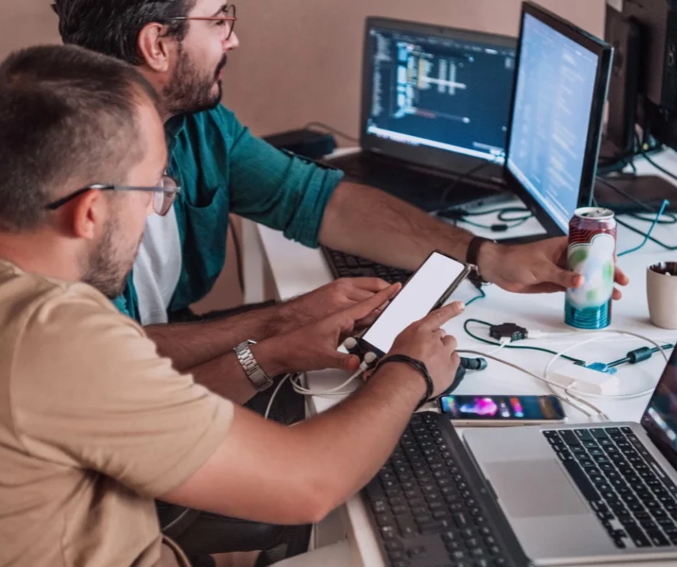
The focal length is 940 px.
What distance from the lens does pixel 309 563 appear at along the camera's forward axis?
123 centimetres

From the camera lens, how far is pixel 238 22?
100 inches

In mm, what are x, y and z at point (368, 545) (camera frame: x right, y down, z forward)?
(34, 291, 1046)

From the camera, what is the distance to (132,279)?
1.71 m

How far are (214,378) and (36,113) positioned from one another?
567 mm

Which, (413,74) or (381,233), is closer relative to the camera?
(381,233)

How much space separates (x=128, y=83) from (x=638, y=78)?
1.29 metres

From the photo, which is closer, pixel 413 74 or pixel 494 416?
pixel 494 416

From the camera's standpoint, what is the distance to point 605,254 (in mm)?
1446

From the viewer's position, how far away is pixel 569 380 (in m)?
1.33

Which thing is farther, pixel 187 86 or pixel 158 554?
pixel 187 86

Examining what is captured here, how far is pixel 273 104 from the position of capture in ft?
8.77

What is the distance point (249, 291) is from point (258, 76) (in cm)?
70

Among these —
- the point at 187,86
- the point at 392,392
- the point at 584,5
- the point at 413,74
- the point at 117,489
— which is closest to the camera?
the point at 117,489

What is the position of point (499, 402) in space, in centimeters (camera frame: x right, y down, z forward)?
(22, 16, 128)

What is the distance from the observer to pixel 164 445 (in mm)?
922

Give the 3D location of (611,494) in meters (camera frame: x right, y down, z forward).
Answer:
(0.31, 0.24, 1.08)

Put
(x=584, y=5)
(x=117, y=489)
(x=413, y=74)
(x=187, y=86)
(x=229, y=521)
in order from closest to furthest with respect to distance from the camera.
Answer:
(x=117, y=489), (x=229, y=521), (x=187, y=86), (x=413, y=74), (x=584, y=5)

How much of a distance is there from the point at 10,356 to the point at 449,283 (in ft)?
2.46

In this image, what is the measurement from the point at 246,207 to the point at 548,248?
2.14 ft

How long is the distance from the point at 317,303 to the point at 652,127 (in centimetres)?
91

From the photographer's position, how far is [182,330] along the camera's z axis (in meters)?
1.60

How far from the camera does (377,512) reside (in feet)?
3.54
